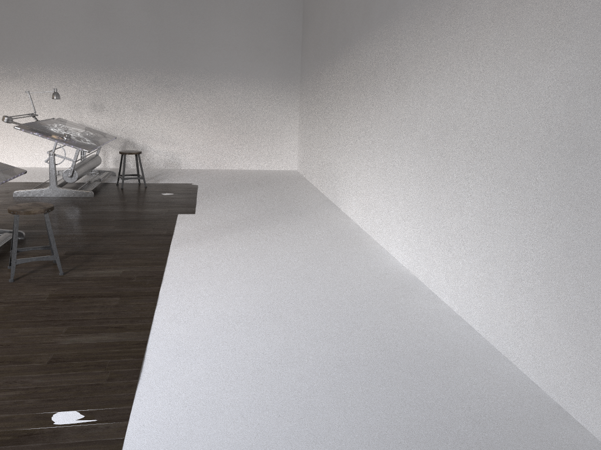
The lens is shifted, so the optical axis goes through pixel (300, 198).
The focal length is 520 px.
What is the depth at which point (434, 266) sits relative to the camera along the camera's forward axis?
3926 millimetres

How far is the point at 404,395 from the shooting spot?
2.56m

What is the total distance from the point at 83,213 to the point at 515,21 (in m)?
4.90

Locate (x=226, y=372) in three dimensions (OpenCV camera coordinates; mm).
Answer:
(-386, 909, 2702)

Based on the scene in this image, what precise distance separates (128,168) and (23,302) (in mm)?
6174

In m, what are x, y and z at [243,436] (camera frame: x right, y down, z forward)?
(-0.24, 1.01, 2.20)

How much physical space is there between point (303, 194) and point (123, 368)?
503 cm

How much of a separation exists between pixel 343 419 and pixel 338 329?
0.92 meters

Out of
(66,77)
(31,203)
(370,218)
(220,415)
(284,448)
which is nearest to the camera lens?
(284,448)

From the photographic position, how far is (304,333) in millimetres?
3172

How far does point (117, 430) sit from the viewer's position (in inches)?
87.1

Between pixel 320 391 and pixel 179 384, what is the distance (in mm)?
701

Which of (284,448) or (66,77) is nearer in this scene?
(284,448)

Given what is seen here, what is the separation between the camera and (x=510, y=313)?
293 cm

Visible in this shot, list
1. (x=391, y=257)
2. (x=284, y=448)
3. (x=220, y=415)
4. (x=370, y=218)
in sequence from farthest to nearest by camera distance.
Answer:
(x=370, y=218) → (x=391, y=257) → (x=220, y=415) → (x=284, y=448)

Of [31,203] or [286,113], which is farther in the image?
[286,113]

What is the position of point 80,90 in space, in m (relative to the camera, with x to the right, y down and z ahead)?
(-3.81, -1.86, 8.99)

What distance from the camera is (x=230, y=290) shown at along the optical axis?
3.81 m

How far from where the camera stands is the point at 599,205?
2.27 metres

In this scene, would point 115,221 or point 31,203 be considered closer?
point 31,203

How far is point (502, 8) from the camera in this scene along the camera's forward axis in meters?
3.03

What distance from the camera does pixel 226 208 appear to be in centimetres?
648

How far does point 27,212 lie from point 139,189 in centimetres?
368
